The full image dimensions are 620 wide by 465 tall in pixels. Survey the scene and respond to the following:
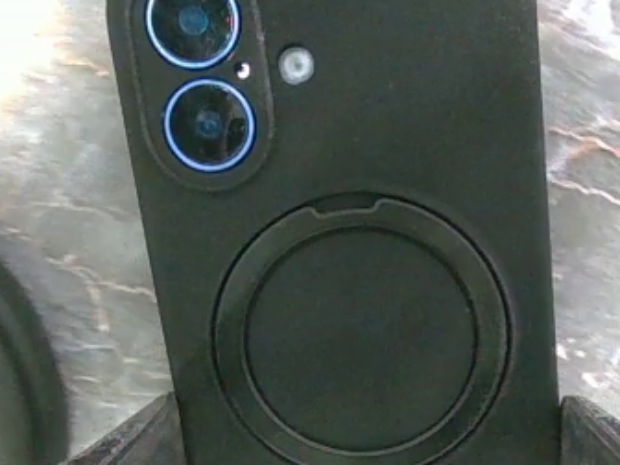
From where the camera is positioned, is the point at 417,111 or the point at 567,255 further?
the point at 567,255

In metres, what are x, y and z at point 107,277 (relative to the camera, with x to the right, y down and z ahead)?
(-0.040, 0.009, 0.148)

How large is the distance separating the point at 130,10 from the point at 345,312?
65mm

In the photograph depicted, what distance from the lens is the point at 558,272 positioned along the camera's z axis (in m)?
0.157

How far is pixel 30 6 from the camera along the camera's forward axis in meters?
0.141

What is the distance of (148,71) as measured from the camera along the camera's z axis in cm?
13.3

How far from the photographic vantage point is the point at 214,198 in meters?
0.137

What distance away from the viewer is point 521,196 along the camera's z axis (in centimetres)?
13.4

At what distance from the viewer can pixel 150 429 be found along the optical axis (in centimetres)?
12.4

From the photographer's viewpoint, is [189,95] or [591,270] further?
[591,270]

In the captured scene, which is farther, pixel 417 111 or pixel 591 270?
pixel 591 270

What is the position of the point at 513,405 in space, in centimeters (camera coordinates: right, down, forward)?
(4.1, 3.4, 13.8)

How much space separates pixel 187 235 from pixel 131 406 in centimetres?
4.1

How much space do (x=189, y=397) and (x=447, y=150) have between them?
68mm

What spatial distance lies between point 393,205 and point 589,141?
5.1 centimetres

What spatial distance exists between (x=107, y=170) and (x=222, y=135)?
0.087 ft

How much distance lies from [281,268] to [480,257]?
38 mm

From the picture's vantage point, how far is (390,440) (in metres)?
0.139

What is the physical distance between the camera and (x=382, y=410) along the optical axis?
13.9 centimetres

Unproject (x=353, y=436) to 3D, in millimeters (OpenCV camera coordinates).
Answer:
(9, 40, 140)

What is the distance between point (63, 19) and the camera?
14.2 centimetres
